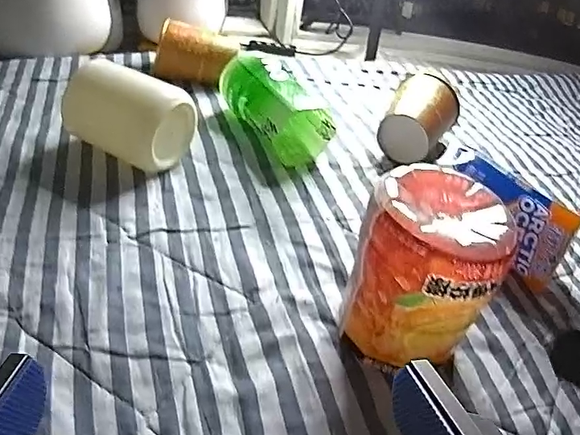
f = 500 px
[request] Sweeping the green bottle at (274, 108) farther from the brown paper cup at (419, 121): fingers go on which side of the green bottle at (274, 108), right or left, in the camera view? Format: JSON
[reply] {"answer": "right"}
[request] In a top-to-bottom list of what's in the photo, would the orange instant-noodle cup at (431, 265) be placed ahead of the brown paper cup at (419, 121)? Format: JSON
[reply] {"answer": "no"}
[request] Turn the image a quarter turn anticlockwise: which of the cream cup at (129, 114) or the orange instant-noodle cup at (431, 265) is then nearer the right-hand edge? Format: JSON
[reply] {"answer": "the orange instant-noodle cup"}
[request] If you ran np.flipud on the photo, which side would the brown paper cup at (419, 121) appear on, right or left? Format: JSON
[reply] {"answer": "right"}
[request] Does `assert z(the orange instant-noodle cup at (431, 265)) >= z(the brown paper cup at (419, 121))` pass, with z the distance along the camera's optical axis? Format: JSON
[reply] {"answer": "no"}
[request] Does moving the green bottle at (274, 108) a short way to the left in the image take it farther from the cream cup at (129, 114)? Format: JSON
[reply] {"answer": "no"}
